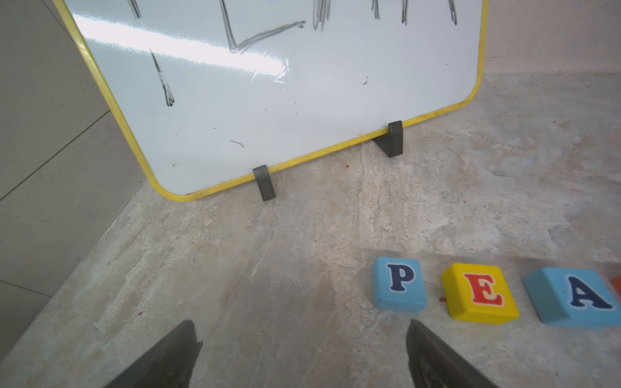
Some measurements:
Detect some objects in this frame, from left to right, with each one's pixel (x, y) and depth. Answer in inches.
whiteboard with yellow frame: [204, 94]; 6.8 in
black stand: [262, 178]; 7.8 in
black stand: [391, 143]; 8.5 in
blue letter block: [398, 285]; 5.4 in
yellow letter block: [481, 293]; 5.1 in

